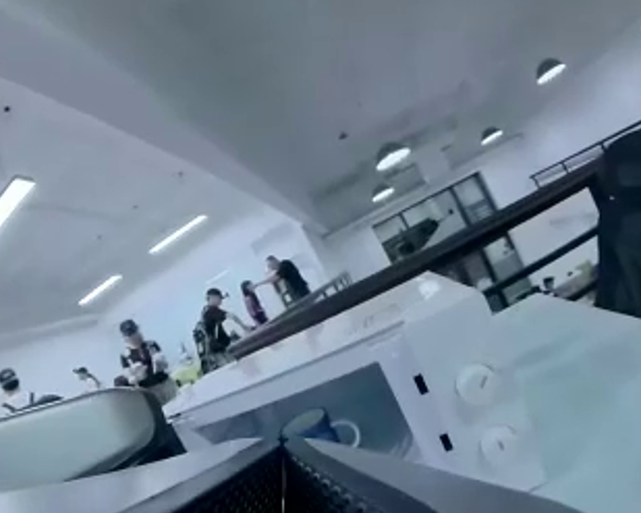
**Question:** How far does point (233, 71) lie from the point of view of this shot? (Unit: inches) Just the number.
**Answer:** 105.6

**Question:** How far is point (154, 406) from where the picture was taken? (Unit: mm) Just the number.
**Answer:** 87

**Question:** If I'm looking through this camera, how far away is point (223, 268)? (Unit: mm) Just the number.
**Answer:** 5414

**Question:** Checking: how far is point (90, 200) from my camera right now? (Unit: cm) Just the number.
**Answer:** 347.8

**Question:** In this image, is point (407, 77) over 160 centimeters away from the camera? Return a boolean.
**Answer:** true

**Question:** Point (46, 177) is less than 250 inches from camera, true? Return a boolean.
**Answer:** true

